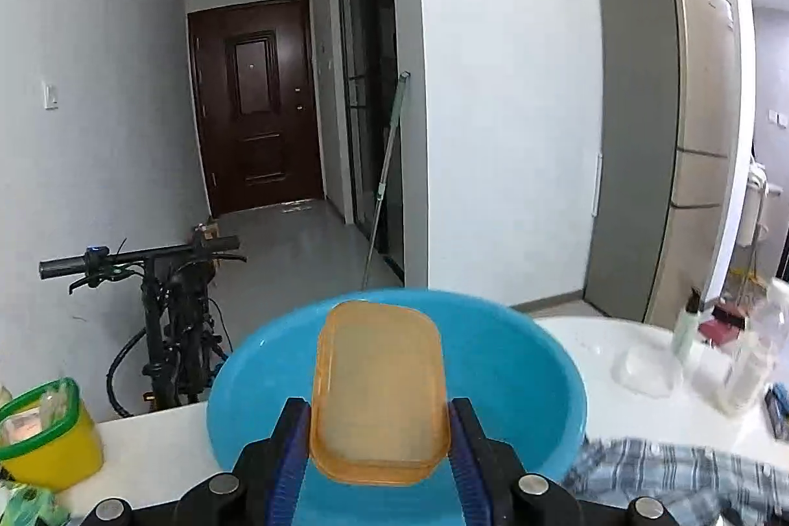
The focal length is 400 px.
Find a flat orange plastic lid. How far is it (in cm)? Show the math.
Position in the image: (379, 393)
Endpoints: (312, 390), (446, 397)
Apparent size = sqrt((446 - 312)^2 + (397 - 390)^2) = 134 px
Real size ≈ 4.1 cm
Distance from the camera = focal length * real size / apparent size = 400 * 4.1 / 134 = 12.2 cm
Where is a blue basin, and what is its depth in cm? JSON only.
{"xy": [515, 380], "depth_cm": 41.1}
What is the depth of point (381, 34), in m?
2.042
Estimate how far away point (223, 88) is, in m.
3.282
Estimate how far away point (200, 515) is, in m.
0.063
